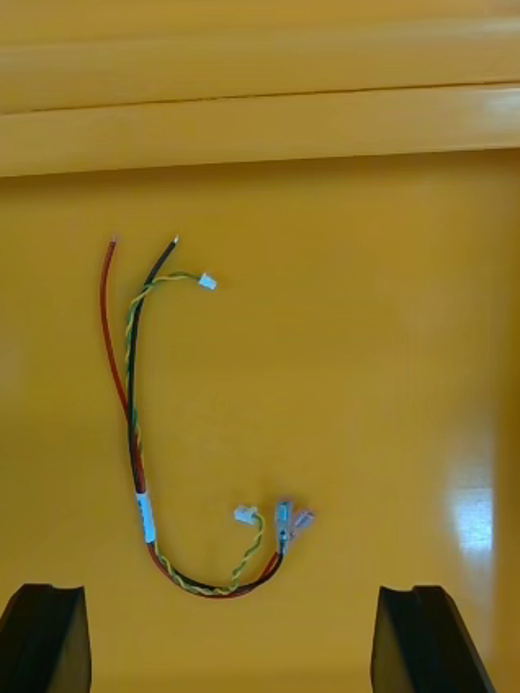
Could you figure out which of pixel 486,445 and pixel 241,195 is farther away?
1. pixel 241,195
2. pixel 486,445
2.
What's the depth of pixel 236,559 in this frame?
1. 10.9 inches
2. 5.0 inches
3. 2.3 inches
1.
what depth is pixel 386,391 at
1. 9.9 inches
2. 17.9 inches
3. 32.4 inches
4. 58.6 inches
1.
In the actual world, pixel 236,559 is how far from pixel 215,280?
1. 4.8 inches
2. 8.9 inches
1.
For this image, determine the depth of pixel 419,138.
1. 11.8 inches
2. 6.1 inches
2.
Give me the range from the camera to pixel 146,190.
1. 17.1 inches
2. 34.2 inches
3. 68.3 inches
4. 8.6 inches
4.
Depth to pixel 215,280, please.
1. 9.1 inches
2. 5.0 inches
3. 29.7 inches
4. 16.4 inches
1.
